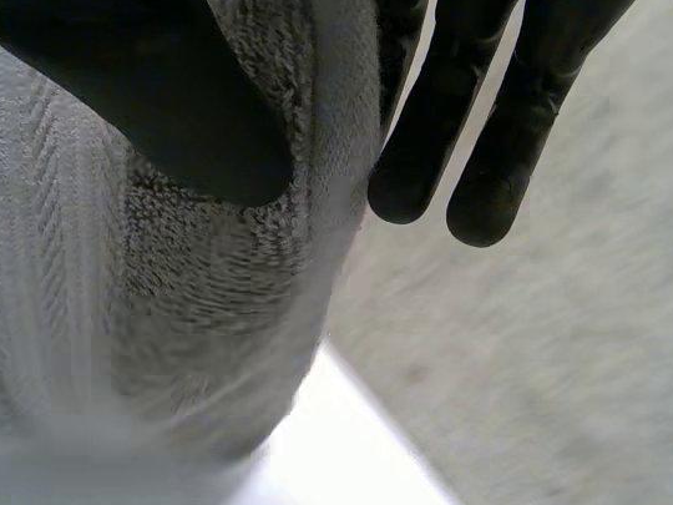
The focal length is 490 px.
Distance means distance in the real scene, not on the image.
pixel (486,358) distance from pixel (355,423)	7.5 inches
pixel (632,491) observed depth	21.6 inches
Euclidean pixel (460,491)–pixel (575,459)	5.4 inches
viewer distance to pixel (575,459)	22.6 inches
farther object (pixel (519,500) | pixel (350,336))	pixel (350,336)
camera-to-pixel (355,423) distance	21.8 inches
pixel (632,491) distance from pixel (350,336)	14.6 inches
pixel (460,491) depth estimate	23.7 inches
